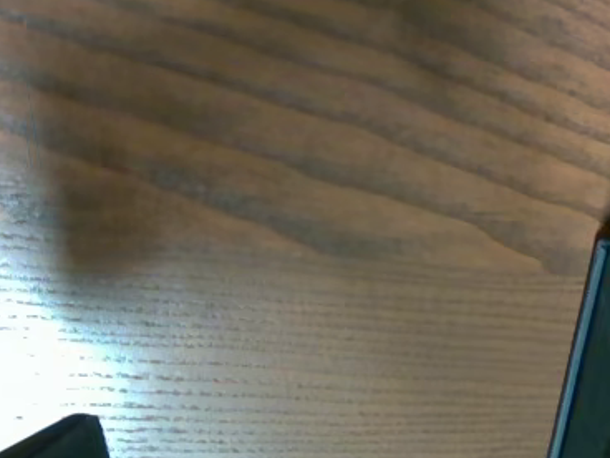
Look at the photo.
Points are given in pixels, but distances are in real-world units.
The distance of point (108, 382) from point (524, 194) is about 14 cm.
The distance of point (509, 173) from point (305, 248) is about 7 cm.
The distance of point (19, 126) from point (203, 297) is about 6 cm.
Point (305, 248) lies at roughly 16 cm from the camera.
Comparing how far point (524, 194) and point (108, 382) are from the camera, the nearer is point (108, 382).
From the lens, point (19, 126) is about 13 cm away.
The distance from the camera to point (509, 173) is 17 cm.
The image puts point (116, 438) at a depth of 15 cm.
